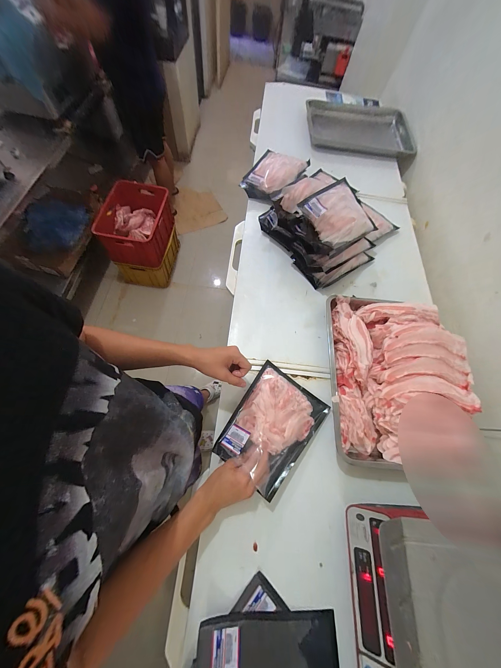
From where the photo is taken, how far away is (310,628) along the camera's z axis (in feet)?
1.335

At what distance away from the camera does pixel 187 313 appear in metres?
1.920

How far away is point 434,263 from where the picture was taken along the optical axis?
84.0 centimetres

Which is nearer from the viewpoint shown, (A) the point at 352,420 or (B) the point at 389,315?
(A) the point at 352,420

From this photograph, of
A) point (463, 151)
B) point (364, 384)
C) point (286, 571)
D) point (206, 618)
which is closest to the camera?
point (206, 618)

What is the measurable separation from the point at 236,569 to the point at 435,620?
0.342 metres

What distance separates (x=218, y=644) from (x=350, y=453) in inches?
16.28

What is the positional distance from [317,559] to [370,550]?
0.109 meters

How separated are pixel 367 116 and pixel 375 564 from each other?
1.699m

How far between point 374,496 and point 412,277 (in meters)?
0.647

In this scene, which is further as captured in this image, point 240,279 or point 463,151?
point 463,151

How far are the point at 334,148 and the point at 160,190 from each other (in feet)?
3.833

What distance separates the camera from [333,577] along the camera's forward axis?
0.433 metres

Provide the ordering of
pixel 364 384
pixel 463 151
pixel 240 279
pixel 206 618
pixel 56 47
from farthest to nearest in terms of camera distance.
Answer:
pixel 56 47
pixel 463 151
pixel 240 279
pixel 364 384
pixel 206 618

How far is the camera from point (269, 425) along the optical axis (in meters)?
0.520

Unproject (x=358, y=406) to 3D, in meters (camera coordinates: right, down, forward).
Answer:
(0.260, 0.176, 0.532)

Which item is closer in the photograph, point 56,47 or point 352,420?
point 352,420

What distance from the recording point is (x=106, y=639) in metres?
0.305

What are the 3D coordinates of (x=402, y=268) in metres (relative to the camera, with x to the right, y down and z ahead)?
(0.511, -0.219, 0.740)

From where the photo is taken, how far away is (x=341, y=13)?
54.91 inches

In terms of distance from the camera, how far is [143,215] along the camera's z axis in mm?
1535

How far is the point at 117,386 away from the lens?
0.966ft

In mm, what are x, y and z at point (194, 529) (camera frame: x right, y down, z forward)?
(-105, 367, 413)
